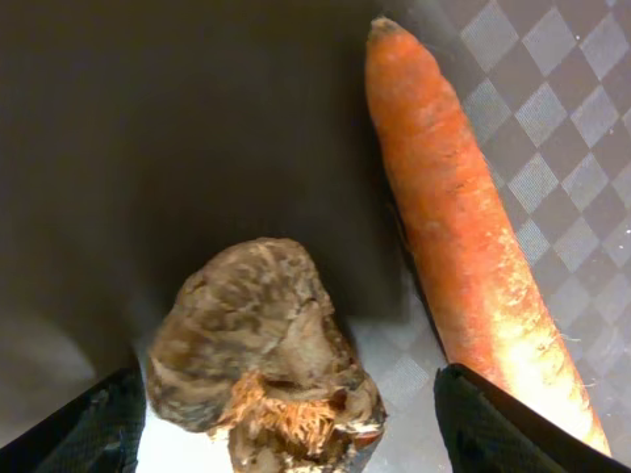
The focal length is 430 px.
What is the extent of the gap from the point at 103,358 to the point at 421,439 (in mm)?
90

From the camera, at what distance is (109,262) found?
8.7 centimetres

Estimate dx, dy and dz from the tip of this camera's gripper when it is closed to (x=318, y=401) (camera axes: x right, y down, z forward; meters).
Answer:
(0.007, 0.001, -0.005)

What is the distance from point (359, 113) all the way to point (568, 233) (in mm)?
73

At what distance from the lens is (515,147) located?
0.368 feet

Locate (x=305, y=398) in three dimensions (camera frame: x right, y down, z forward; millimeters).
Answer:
(-2, 34, 89)

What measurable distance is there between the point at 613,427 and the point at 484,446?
106mm

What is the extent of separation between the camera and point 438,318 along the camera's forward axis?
10.3 cm

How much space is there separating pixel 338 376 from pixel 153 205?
53 mm

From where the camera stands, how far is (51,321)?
0.280 feet

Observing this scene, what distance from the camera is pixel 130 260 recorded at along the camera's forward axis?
8.8 cm

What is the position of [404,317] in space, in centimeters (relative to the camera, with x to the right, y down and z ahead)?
(2.3, 2.1, 11.3)

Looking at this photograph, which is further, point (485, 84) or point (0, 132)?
point (485, 84)

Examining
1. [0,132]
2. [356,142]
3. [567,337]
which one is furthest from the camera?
[567,337]

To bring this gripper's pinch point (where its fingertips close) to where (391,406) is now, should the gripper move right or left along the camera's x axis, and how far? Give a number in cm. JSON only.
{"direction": "right", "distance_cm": 2.7}

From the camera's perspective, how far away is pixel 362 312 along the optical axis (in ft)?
0.356

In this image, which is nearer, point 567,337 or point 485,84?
point 485,84

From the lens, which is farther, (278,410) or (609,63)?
(609,63)

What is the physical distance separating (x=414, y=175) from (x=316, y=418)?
56 millimetres

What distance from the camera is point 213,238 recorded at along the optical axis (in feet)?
0.303

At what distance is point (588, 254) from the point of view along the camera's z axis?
0.422ft

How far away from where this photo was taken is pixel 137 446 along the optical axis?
9.2cm

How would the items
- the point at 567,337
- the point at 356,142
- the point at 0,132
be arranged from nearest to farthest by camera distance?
the point at 0,132
the point at 356,142
the point at 567,337

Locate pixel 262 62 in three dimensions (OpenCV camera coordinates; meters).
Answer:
(-0.011, -0.036, 0.088)

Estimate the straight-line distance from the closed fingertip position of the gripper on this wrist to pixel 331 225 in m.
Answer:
0.038

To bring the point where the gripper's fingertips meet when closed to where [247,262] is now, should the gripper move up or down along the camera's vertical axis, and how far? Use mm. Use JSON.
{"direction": "up", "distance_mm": 29}

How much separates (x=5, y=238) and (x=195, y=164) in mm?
40
